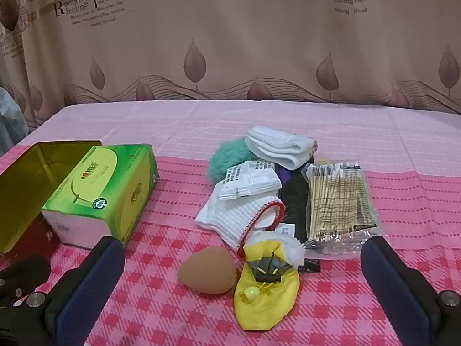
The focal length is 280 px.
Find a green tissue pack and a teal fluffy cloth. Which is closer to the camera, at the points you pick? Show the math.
Green tissue pack: pixel (103, 196), depth ≈ 26.3 cm
Teal fluffy cloth: pixel (233, 153), depth ≈ 34.2 cm
Depths: 26.3 < 34.2
Closer to the camera: green tissue pack
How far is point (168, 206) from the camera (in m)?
0.339
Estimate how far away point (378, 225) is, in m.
0.230
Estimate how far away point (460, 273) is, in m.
0.204
